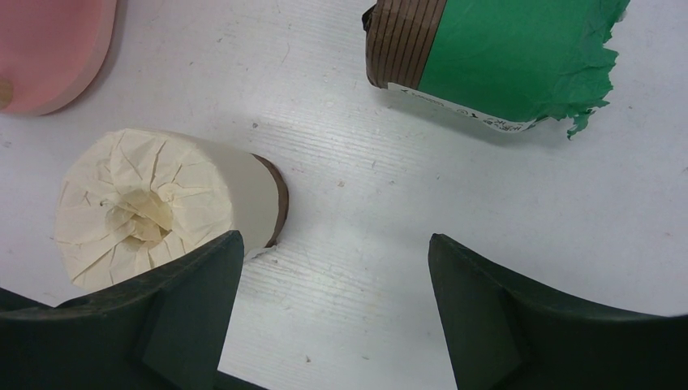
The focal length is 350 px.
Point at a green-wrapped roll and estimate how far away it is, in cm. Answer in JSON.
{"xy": [507, 60], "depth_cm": 20.1}
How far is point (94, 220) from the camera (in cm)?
20.9
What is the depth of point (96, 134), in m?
0.335
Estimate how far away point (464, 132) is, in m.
0.293
